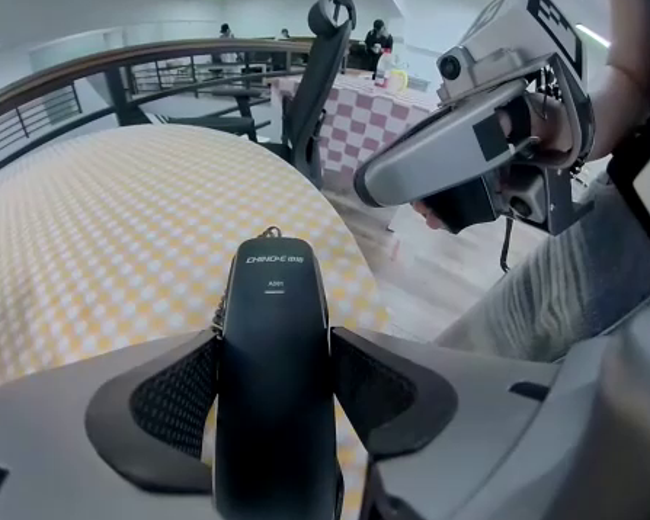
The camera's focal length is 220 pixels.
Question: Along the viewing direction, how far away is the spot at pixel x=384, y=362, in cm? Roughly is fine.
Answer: 8 cm

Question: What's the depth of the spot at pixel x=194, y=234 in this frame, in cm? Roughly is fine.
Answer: 19 cm

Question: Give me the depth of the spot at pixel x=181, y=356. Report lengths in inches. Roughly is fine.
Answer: 3 in

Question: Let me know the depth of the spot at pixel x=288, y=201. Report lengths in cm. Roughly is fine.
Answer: 25 cm

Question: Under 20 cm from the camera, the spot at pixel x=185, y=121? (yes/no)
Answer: No

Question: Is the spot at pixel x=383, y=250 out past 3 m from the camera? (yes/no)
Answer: No

